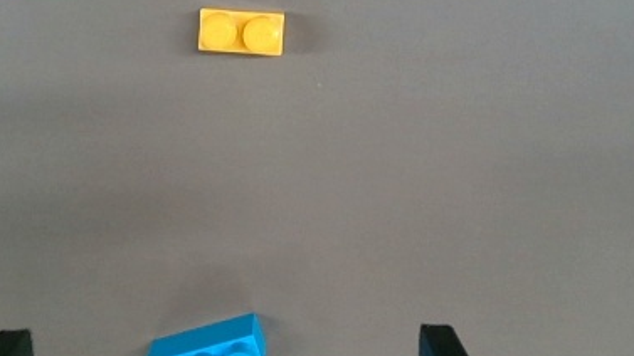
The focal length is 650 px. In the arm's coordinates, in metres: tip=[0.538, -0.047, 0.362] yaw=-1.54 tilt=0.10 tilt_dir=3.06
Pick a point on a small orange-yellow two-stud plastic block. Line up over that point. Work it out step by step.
Small orange-yellow two-stud plastic block: at (226, 31)
Spot straight below the gripper: (263, 84)
Error right in the picture ≈ -0.027 m
Error up in the picture ≈ 0.047 m
Picture right, in the arm's axes = (cos(yaw), sin(yaw)) = (cos(-1.54), sin(-1.54)) = (0.031, -1.000)
Picture up, in the arm's axes = (-sin(yaw), cos(yaw)) = (1.000, 0.031)
Move = error right * picture right + error up * picture up = -0.027 * (0.031, -1.000) + 0.047 * (1.000, 0.031) = (0.046, 0.028) m
New position = tip + move = (0.538, -0.047) + (0.046, 0.028) = (0.584, -0.019) m
Distance to move = sqrt(0.046^2 + 0.028^2) = 0.054 m
Lined up to begin with (within 0.02 m)? 0.054 >= 0.02, so no
